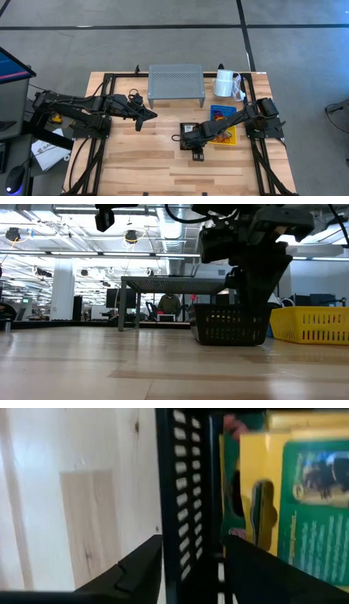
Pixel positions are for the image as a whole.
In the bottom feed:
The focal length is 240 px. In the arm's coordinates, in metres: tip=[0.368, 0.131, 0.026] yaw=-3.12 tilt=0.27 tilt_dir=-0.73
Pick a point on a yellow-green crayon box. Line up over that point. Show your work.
Yellow-green crayon box: at (318, 502)
Spot straight below the gripper: (196, 543)
Error right in the picture ≈ 0.048 m
Error up in the picture ≈ 0.021 m
Picture right, in the arm's axes = (cos(yaw), sin(yaw)) = (cos(-3.12), sin(-3.12)) = (-1.000, -0.022)
Picture up, in the arm's axes = (-sin(yaw), cos(yaw)) = (0.022, -1.000)
Move = error right × picture right + error up × picture up = 0.048 × (-1.000, -0.022) + 0.021 × (0.022, -1.000) = (-0.048, -0.022) m
Target = tip + move = (0.368, 0.131) + (-0.048, -0.022) = (0.320, 0.109) m
Distance to move = √((-0.048)² + (-0.022)²) = 0.053 m
Lined up before moving (within 0.02 m)? 0.053 ≥ 0.02, so no
